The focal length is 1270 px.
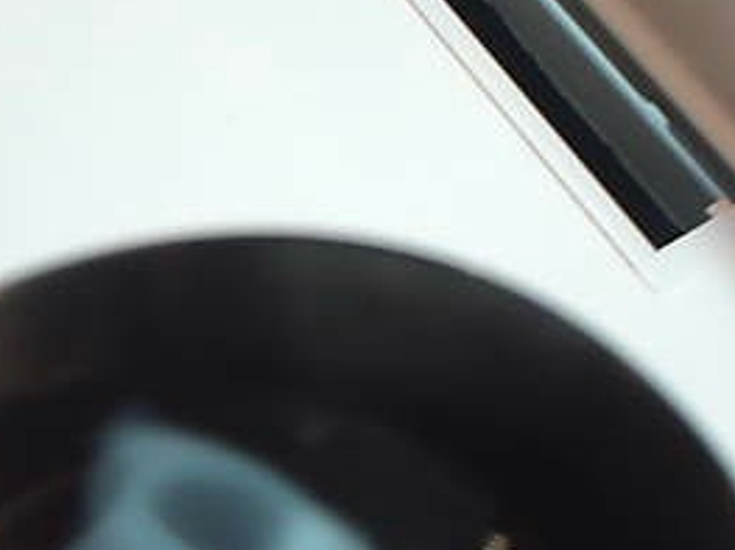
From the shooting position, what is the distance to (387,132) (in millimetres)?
423

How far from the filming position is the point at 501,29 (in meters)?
0.476

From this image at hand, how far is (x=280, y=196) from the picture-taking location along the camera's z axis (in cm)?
39.1

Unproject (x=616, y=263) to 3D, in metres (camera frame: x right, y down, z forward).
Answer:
(0.085, -0.004, 0.430)

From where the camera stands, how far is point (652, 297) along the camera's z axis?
1.402 ft

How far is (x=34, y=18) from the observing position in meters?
0.394

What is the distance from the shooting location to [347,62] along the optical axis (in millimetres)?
435

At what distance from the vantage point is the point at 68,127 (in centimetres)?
37.6

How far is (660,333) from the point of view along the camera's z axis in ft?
1.377

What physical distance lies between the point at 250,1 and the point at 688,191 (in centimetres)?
17.4

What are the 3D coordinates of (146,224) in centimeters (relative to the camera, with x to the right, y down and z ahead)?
(-6.3, -1.5, 36.8)

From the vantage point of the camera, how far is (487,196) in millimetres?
424

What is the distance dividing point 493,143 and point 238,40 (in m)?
0.094

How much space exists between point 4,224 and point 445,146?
15.0 cm

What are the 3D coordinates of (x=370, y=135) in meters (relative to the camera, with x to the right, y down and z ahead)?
(0.001, -0.046, 0.419)
